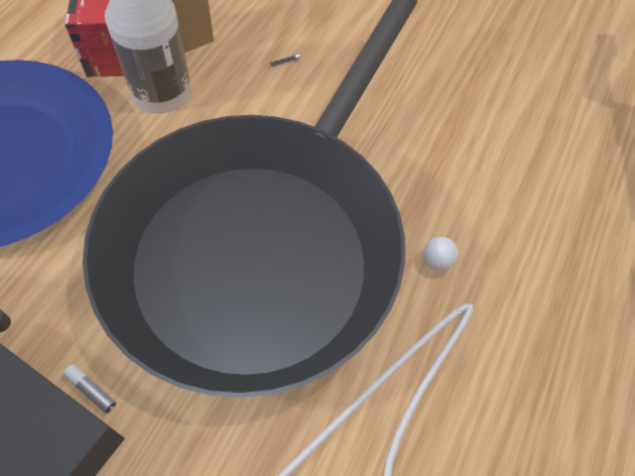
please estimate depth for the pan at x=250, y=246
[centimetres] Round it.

48 centimeters

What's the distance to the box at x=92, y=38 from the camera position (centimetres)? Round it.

53 centimeters

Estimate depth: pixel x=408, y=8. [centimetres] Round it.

54 centimeters

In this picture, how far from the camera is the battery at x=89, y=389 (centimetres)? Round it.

41 centimeters

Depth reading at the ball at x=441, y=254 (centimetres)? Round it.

46 centimeters

